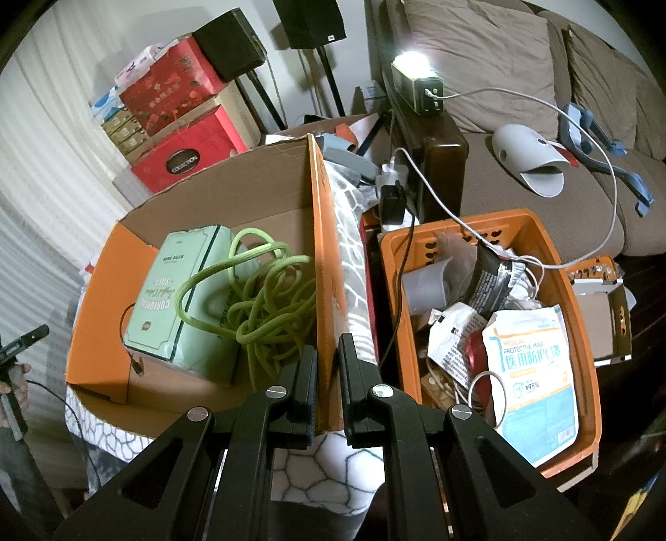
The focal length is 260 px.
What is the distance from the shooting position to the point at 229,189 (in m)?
0.270

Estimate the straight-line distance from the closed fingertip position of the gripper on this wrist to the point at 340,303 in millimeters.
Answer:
49

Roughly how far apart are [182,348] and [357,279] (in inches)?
6.80

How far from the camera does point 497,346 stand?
0.203 m

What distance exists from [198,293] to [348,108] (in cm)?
108.7

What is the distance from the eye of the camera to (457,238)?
0.300 metres

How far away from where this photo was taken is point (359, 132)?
2.105 feet

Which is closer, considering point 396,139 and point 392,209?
point 392,209

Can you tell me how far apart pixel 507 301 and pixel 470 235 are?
10.3 cm

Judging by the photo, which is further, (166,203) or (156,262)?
(166,203)

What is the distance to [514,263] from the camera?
0.746ft

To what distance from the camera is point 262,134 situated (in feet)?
2.927

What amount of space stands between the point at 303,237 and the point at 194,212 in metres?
0.153

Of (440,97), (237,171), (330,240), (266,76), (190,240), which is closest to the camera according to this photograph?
(330,240)

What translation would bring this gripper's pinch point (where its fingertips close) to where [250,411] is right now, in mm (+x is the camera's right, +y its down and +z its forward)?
(-25, 6, -60)

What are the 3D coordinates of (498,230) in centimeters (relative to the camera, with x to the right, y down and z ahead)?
(24.3, -6.6, 30.3)

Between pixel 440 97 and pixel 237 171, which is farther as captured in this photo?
pixel 440 97

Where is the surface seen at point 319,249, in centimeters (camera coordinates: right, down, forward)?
(-0.4, -1.4, 13.8)

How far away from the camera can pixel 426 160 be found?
0.354m

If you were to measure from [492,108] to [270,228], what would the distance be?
2.360 feet

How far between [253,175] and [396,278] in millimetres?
202

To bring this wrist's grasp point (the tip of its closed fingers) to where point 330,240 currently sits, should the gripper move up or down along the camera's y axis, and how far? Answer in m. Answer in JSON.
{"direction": "up", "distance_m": 0.060}

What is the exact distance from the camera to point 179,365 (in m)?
0.156

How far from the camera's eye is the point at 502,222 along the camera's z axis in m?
0.292

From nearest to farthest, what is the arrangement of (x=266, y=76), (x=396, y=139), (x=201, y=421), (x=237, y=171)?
(x=201, y=421) < (x=237, y=171) < (x=396, y=139) < (x=266, y=76)

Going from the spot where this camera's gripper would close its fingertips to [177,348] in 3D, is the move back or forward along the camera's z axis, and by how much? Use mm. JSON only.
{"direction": "forward", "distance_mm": 27}

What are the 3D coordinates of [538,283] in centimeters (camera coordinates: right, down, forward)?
(28.2, 1.0, 25.7)
